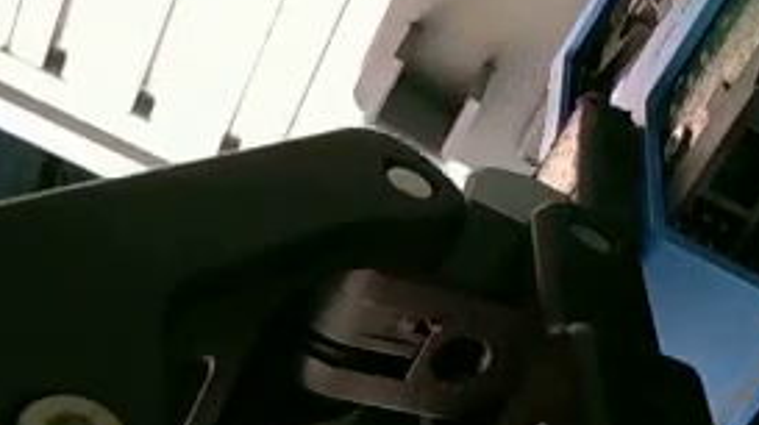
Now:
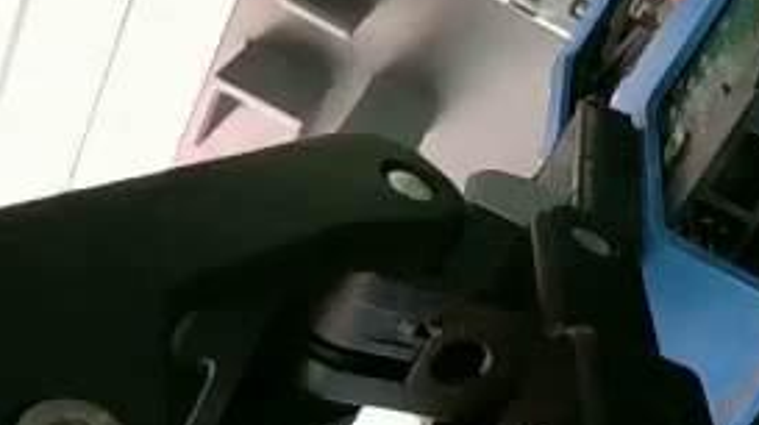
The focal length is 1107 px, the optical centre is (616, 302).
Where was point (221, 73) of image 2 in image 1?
out of view
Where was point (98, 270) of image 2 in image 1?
on the gripper
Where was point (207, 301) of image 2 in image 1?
on the gripper
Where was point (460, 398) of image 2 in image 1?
on the gripper
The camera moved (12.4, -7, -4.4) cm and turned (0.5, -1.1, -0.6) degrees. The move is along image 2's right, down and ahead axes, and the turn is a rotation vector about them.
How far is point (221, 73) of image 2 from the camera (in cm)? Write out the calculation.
In image 1: out of view, so can't triangulate
Depth by eye ≈ 42.7 cm
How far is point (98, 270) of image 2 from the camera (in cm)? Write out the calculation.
In image 1: it moves with the camera, so can't triangulate
Depth by eye ≈ 8.3 cm
